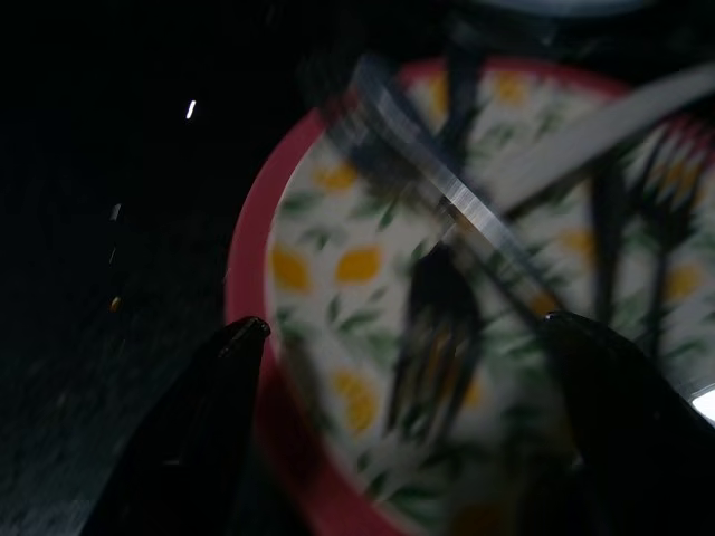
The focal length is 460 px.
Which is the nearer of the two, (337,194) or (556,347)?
(556,347)

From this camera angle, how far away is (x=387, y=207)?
6.14 inches

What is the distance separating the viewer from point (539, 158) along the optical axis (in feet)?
0.50

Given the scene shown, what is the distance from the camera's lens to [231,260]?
0.14 meters

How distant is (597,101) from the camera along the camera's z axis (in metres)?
0.18

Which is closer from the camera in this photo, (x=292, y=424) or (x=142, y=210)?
(x=292, y=424)

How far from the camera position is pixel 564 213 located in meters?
0.16

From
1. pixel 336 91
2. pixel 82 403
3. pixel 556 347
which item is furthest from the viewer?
pixel 336 91

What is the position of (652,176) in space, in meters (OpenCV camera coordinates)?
(0.106, -0.033, 0.164)

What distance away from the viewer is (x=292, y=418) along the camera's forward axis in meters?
0.11

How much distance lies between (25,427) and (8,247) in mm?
70

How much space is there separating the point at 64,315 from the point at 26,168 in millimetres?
76

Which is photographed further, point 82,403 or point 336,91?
point 336,91

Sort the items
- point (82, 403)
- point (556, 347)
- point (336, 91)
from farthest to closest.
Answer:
1. point (336, 91)
2. point (82, 403)
3. point (556, 347)

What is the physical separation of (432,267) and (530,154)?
0.173 ft

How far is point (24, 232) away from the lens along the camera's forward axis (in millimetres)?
167

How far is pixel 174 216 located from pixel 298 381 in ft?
0.29

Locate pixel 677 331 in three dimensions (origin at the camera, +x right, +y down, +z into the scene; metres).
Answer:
(0.095, 0.019, 0.136)

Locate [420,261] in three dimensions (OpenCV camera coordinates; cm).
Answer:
(1.9, -0.2, 14.7)

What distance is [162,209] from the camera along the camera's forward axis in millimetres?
171

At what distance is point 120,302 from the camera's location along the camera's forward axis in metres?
0.15

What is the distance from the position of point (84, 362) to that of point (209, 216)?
63 millimetres

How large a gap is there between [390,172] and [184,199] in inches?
3.10
